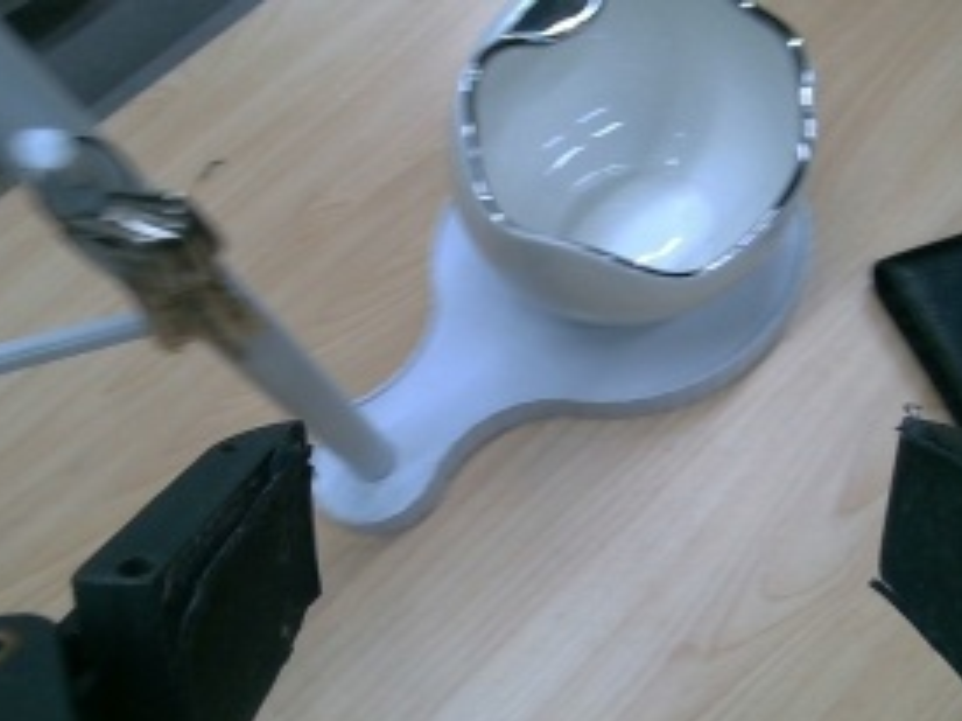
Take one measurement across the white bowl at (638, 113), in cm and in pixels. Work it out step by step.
True size ≈ 12.4 cm
Edges: (456, 162), (806, 162)
Size in the image = 806 - 456 = 350 px
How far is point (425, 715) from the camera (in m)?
0.28
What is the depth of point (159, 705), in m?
0.07
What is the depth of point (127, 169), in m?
0.16
